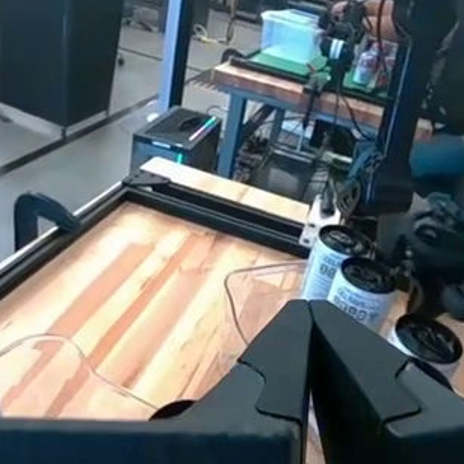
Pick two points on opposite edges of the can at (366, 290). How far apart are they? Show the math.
True span ≈ 5.5 cm
Endpoints: (335, 275), (392, 304)
Apparent span = √((392 - 335)² + (304 - 275)²) = 64 px
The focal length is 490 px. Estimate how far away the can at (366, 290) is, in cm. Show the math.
Depth = focal length × true span / apparent span = 490 × 5.5 / 64 = 42.1 cm
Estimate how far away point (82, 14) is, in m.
2.759
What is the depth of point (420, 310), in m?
0.515
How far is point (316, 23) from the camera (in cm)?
189.6
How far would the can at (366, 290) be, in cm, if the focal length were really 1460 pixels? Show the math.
Depth = focal length × true span / apparent span = 1460 × 5.5 / 64 = 125.5 cm
